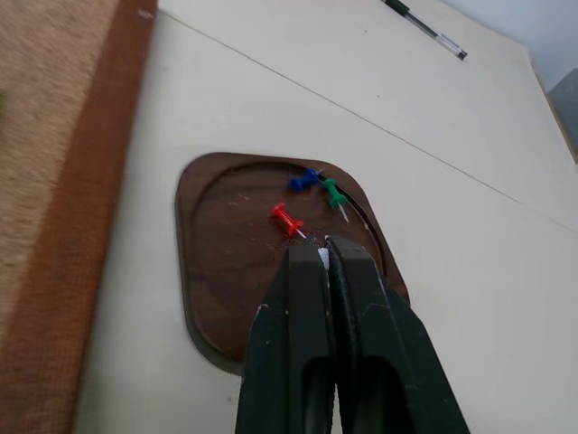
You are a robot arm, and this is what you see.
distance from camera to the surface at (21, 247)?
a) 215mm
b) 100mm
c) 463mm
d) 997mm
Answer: b
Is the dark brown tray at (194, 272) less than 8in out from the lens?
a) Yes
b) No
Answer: a
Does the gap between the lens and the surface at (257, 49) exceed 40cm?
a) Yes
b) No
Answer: b
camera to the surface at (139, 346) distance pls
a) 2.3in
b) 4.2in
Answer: b
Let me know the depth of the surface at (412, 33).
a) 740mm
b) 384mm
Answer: b
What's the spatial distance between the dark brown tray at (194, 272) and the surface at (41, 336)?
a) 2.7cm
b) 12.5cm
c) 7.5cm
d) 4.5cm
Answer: d
